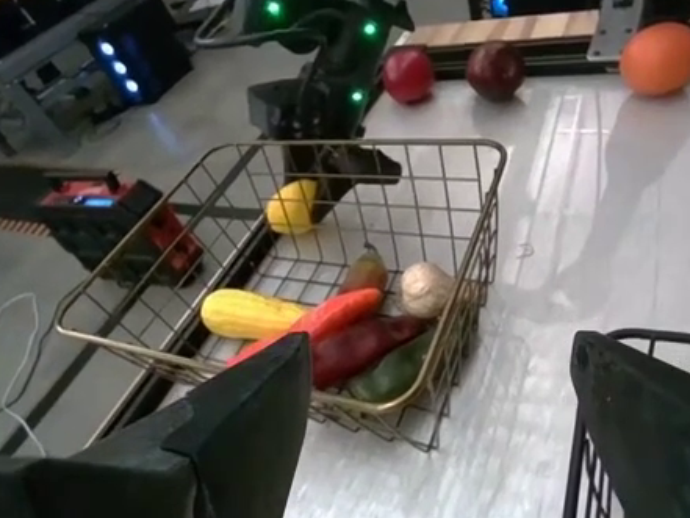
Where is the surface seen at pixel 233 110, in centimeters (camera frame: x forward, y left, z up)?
(301.4, 63.1, 85.6)

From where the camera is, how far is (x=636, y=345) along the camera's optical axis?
34.3 centimetres

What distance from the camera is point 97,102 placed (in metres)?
3.549

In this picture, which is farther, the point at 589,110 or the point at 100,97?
the point at 100,97

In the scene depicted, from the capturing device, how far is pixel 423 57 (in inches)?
26.02

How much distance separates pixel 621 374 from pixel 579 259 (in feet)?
1.216

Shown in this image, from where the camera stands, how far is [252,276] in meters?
0.536

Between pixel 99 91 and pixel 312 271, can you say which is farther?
pixel 99 91

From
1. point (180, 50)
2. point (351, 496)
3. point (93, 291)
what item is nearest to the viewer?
point (351, 496)

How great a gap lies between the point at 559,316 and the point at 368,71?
0.267m

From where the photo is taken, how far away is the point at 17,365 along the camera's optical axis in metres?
1.990

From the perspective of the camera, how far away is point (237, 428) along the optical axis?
0.070 metres

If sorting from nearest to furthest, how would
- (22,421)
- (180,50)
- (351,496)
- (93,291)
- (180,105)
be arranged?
(351,496) < (22,421) < (93,291) < (180,105) < (180,50)

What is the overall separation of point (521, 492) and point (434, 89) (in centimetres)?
54.7

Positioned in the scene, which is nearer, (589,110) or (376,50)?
(376,50)

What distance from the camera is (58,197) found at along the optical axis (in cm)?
191.9

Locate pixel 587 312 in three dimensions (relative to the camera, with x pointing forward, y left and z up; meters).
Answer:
(0.380, -0.190, -0.042)

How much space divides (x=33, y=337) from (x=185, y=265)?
2.348 ft

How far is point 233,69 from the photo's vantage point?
11.387 ft

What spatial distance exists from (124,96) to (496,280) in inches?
146.91

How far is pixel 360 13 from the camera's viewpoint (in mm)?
428

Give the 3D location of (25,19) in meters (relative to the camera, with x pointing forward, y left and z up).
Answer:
(3.161, 1.853, 1.398)

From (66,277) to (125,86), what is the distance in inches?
69.40
